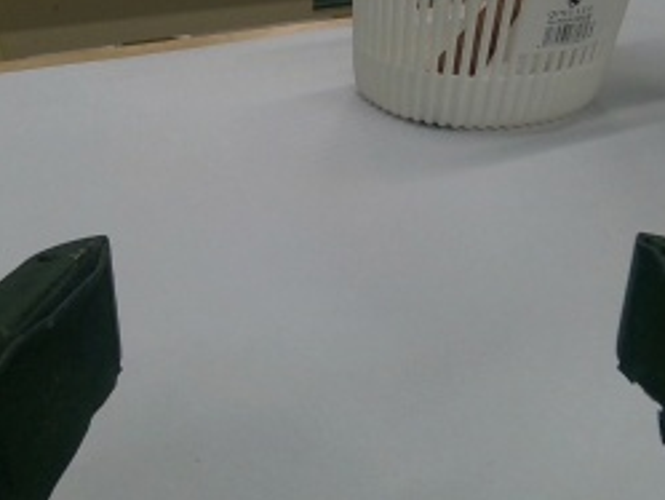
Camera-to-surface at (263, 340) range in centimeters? Roughly 18.7 cm from the viewpoint.
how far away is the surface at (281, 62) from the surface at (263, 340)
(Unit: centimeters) Just about 26.3 cm.
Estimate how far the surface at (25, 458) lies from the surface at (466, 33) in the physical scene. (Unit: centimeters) ~26.7 cm
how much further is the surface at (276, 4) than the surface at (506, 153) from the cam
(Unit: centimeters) Close to 118.9 cm.
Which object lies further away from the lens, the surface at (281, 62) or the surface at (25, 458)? That would be the surface at (281, 62).
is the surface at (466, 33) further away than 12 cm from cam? Yes.
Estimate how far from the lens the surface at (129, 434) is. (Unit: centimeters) Approximately 15.7 cm.
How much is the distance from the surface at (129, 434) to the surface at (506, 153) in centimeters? They're about 22.0 cm apart.
